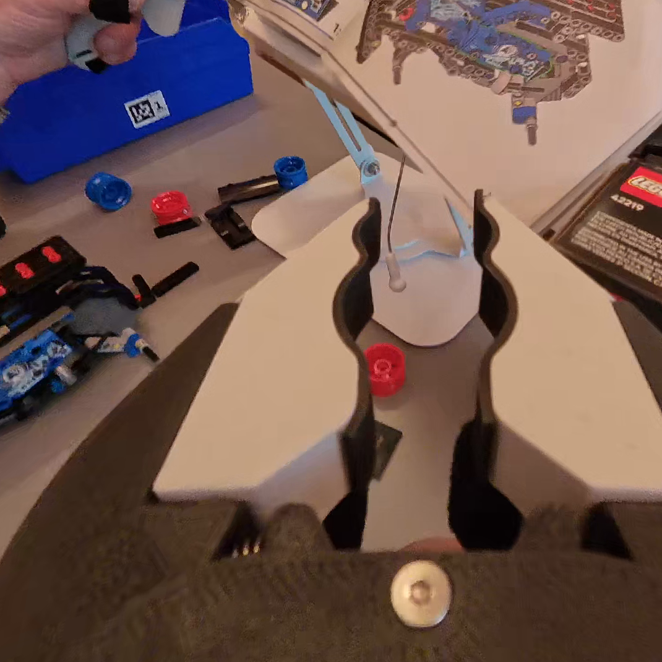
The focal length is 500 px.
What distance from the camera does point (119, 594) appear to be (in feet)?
0.208

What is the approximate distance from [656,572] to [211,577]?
0.046 m

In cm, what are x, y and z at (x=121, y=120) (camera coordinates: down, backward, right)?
(-22.8, -54.9, -21.3)

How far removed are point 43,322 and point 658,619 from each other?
1.195 feet

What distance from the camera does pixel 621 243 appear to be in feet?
0.524

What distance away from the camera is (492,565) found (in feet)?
0.177

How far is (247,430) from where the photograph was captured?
7.6 centimetres

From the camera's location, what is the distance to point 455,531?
0.299 m

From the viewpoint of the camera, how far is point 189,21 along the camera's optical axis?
25.30 inches

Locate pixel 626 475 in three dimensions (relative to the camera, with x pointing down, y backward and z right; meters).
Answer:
(0.018, -0.062, 0.039)

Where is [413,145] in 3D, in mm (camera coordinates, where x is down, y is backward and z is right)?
(-88, -220, 40)

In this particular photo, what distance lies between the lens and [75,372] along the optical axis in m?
0.379

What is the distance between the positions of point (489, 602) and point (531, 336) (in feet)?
0.145

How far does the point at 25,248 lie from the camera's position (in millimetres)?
489

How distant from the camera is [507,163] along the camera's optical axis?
0.198 meters
